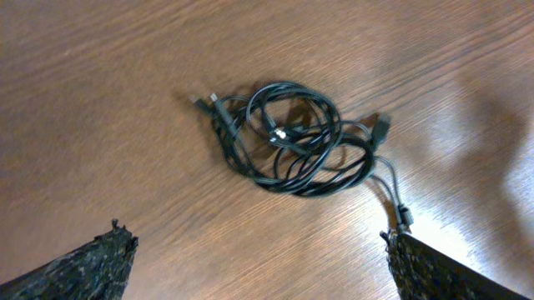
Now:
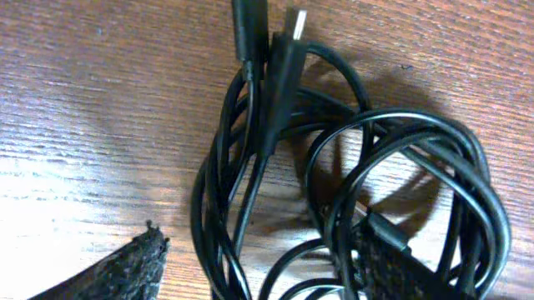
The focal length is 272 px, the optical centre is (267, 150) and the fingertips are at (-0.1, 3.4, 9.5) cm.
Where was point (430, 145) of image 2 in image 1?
[283, 91]
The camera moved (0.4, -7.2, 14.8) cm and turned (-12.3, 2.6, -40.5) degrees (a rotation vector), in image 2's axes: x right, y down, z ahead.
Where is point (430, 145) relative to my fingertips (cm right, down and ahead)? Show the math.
In image 1: (283, 91)
Lens distortion: small
Corrected for the turn = (283, 91) rotated by (12.3, -2.6, 40.5) degrees = (329, 54)
Disparity in x = 329 - 430 = -101 px
Pixels from centre = 329 - 267 = 62 px
Depth = (focal length * move right - pixels from centre * move ahead) / disparity = (272 * 0.4 - 62 * 14.8) / (-101) = (108.8 - 917.6) / (-101) = -808.8 / (-101) = 8.0 cm
Right of the camera = (x - centre x) * depth / focal length = (430 - 267) * 8.0 / 272 = 4.8 cm
Down from the camera = (y - centre y) * depth / focal length = (145 - 150) * 8.0 / 272 = -0.1 cm
From the fingertips = (right, down, depth) - fingertips = (4.8, -0.1, 8.0) - (-0.1, 3.4, 9.5) = (4.9, -3.5, -1.5) cm
Would the fingertips close on that exact spot? no
